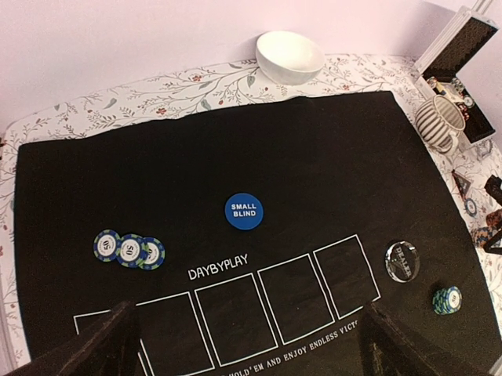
Which side of the fingers is the blue disc at pixel 243,207 on, and how far over?
Answer:
Left 0.008 m
Along the line the hand is pointing, how far ahead of the fingertips does the blue disc at pixel 243,207 lie?
Answer:
0.229 m
